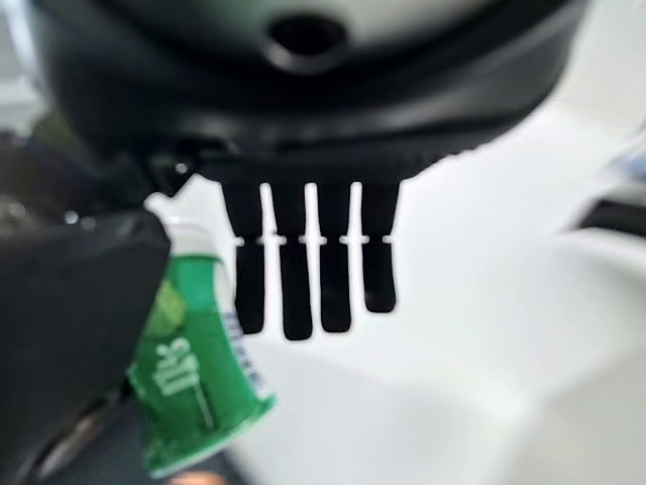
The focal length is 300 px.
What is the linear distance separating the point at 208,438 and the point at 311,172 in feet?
0.281

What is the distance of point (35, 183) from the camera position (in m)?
0.088

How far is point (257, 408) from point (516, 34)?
0.117 metres

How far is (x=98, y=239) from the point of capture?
5.7 cm

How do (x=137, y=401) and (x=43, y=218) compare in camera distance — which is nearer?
(x=43, y=218)

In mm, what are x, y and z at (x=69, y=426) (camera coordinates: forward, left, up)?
(71, 59, -41)

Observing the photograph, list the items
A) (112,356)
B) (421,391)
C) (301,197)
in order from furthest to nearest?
(421,391), (301,197), (112,356)

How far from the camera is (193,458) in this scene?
10.1 cm

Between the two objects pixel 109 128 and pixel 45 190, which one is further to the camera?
pixel 45 190

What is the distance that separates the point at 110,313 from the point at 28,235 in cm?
2.1

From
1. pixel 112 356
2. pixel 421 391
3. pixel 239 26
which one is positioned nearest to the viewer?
pixel 239 26

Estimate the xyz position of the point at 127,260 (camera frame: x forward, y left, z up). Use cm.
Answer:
(6.2, 4.0, -0.2)

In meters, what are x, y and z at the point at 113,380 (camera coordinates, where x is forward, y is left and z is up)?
(0.071, 0.048, -0.030)

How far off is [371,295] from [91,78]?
0.104 m

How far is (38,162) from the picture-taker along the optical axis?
10.8 cm

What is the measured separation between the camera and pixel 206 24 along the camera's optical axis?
0.137 ft

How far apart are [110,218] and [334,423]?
1.861ft

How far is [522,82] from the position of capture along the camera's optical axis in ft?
0.157

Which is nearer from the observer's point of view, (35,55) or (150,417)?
(35,55)

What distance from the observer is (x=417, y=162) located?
62mm

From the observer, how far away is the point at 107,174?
81 millimetres

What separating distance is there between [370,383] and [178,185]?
0.551 metres

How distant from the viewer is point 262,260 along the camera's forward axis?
5.32 inches
